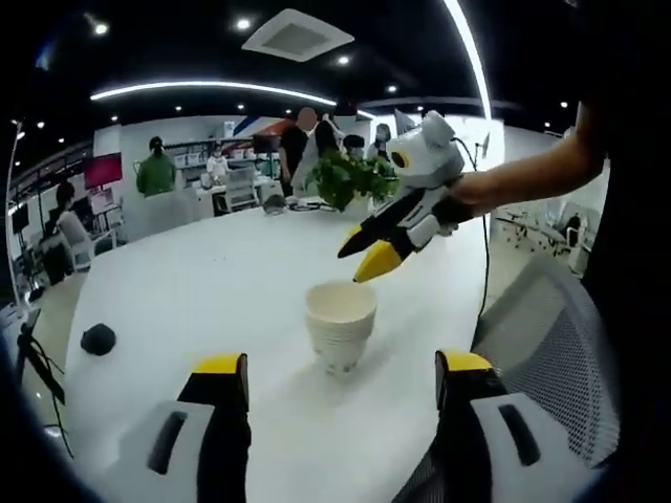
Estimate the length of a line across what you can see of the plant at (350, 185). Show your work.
True span ≈ 18.9 cm
Opposite edges: (348, 204), (355, 158)
Span in the image = sqrt((355 - 348)^2 + (204 - 158)^2) = 47 px
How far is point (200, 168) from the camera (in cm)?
422.3
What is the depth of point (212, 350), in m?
0.261
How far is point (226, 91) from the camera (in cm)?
338.8
